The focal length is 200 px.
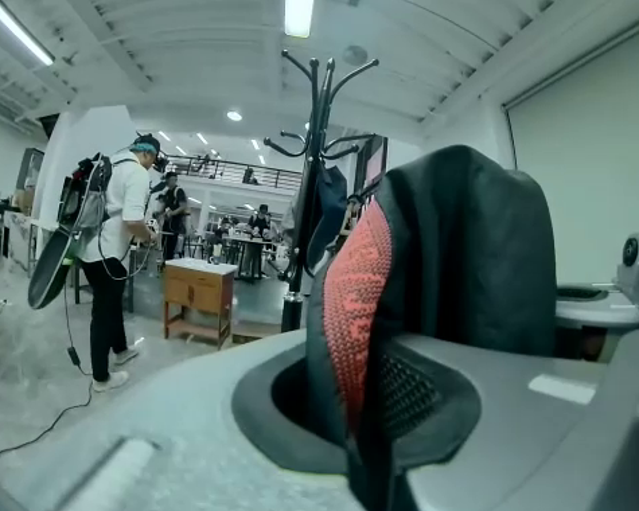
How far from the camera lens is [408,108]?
191.2cm

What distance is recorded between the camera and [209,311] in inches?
71.72

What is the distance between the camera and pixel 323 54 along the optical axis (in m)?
1.358

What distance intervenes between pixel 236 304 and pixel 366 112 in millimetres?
2950

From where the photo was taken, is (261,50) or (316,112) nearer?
(316,112)

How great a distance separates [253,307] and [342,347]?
275.4 cm

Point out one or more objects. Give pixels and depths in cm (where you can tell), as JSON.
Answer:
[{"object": "coat rack", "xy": [311, 174], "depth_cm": 50.3}, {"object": "garment", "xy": [436, 289]}]

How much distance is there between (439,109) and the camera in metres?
1.699

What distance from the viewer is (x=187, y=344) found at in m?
1.779

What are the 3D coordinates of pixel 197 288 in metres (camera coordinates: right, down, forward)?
(-1.131, 0.326, 1.789)

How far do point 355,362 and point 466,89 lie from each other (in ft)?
7.982

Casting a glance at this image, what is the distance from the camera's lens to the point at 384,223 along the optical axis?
90mm

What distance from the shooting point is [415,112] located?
1952mm

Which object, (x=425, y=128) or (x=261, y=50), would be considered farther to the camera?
(x=425, y=128)

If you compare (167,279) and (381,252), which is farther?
(167,279)

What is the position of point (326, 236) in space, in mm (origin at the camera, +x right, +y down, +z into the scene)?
(15, -46, 481)

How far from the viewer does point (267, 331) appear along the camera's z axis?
2.071 meters

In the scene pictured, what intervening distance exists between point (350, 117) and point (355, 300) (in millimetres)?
2659
